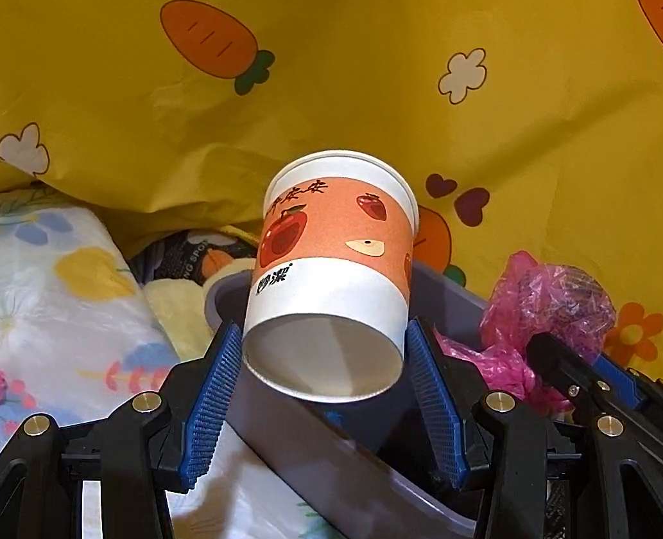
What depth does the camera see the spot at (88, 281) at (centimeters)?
28.9 centimeters
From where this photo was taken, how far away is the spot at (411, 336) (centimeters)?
11.4 centimeters
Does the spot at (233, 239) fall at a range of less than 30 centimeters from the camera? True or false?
false
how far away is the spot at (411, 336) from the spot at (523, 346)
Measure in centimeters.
9.3 centimeters
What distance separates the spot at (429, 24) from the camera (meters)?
0.387 meters
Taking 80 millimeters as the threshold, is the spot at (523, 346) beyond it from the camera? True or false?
true
